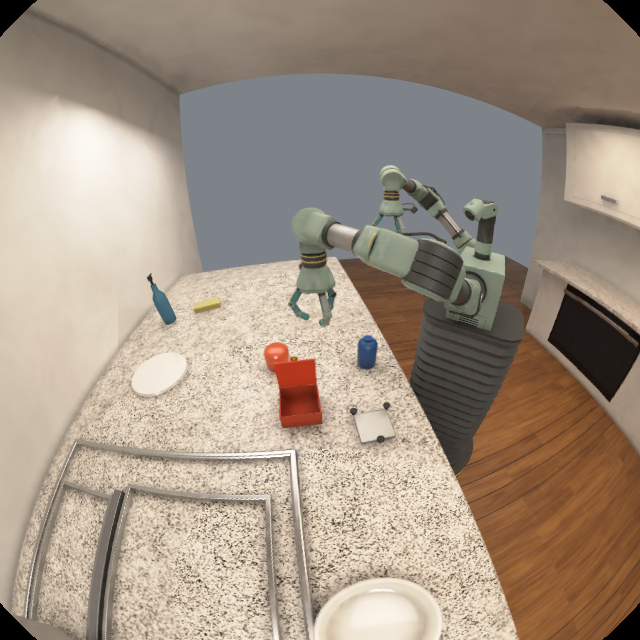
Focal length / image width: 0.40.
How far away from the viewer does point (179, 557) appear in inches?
13.40

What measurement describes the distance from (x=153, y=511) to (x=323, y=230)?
31.40 inches

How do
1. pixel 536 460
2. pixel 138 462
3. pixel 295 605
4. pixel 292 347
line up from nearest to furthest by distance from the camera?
pixel 295 605 → pixel 138 462 → pixel 292 347 → pixel 536 460

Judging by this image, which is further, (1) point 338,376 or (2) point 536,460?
(2) point 536,460

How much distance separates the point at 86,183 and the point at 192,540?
1.467 m

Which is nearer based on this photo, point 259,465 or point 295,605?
point 295,605

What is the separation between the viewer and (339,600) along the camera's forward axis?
0.851 ft

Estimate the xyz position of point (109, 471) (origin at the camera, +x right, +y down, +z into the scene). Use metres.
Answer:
(-0.643, 0.462, 0.500)

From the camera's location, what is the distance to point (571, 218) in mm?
1943

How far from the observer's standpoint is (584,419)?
50.62 inches

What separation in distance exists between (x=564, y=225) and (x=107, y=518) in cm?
444.3

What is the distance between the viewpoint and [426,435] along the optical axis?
2.067 ft

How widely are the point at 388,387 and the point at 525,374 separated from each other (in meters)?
2.115

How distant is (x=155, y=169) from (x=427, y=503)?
2.328m

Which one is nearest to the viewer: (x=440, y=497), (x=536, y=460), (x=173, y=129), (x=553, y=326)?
(x=440, y=497)

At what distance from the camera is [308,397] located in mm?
788

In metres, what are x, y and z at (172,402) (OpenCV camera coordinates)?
(-0.520, 0.291, 0.774)

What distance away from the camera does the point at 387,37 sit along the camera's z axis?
0.931m

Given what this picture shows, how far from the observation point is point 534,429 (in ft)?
4.581

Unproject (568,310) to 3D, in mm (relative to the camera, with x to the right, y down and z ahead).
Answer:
(2590, -99, 1792)

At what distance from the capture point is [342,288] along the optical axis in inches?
58.91

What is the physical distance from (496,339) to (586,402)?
2221 mm

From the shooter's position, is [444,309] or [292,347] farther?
[292,347]
